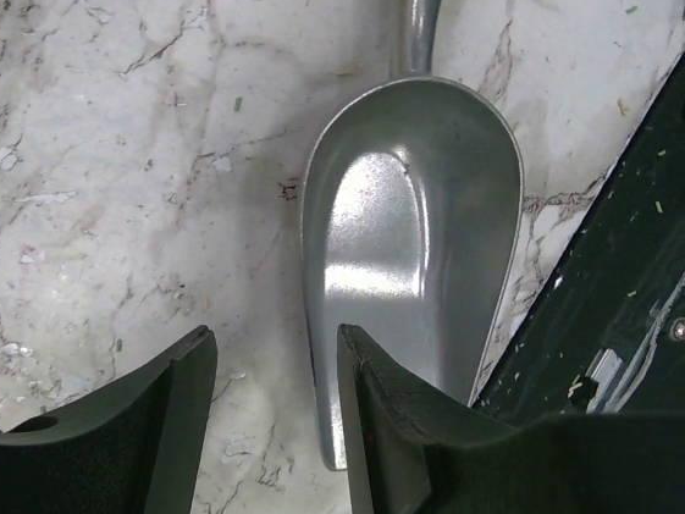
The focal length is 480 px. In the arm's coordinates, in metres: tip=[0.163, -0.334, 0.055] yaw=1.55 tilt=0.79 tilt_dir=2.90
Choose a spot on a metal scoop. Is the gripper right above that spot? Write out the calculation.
Metal scoop: at (416, 246)
Going straight down, the gripper lands at: (256, 312)
Offset right in the image ≈ 0.067 m
Offset up in the image ≈ 0.026 m
Image right, in the arm's axes = (cos(yaw), sin(yaw)) = (cos(1.55), sin(1.55)) = (0.021, 1.000)
Image up, in the arm's axes = (-sin(yaw), cos(yaw)) = (-1.000, 0.021)
Move = offset right * image right + offset up * image up = 0.067 * (0.021, 1.000) + 0.026 * (-1.000, 0.021) = (-0.025, 0.068) m
Goal = tip + move = (0.163, -0.334) + (-0.025, 0.068) = (0.138, -0.266) m
Distance to move = sqrt((-0.025)^2 + 0.068^2) = 0.072 m
Lined up (within 0.02 m)? 0.072 >= 0.02, so no
